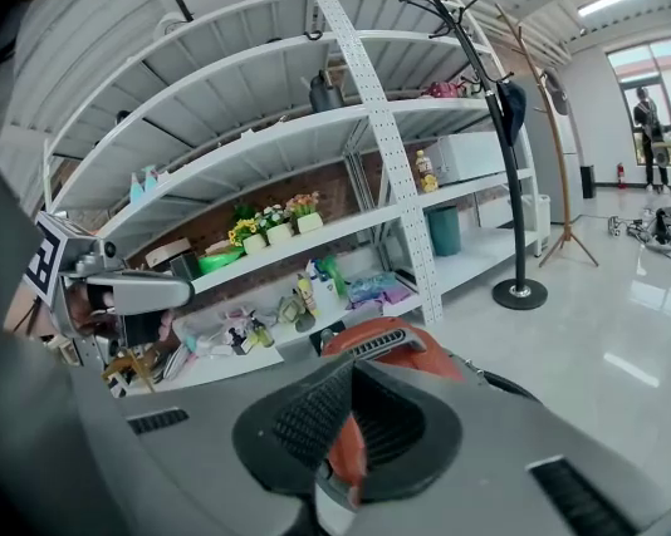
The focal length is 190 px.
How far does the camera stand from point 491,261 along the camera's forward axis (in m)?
0.833

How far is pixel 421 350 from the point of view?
0.241 metres

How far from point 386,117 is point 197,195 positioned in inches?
40.88

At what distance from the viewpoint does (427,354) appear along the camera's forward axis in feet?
0.778

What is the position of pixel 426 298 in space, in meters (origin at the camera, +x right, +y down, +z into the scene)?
(0.424, 0.144, 0.820)

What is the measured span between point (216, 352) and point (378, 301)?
884mm

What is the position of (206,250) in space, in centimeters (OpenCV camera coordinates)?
(-85.1, -11.4, 115.0)

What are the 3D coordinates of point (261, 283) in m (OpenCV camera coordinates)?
(-0.552, 0.112, 1.399)

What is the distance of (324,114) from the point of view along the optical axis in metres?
0.596

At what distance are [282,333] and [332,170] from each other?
110.2cm

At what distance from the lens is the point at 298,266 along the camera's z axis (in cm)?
139.8

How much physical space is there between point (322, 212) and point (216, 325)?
1181mm

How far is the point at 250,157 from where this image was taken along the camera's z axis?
763 millimetres

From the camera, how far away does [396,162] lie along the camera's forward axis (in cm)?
66.6

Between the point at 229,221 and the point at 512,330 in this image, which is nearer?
the point at 512,330

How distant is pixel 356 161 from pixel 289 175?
45.3cm

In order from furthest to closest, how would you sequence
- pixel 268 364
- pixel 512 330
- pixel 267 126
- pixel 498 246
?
pixel 267 126 > pixel 498 246 > pixel 268 364 > pixel 512 330

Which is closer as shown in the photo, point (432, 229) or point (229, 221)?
point (432, 229)

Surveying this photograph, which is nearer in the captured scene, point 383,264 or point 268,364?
point 268,364

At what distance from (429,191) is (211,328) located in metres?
1.731

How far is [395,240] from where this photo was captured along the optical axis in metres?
1.353

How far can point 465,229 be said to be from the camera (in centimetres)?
142.3

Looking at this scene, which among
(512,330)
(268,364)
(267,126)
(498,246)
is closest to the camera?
(512,330)
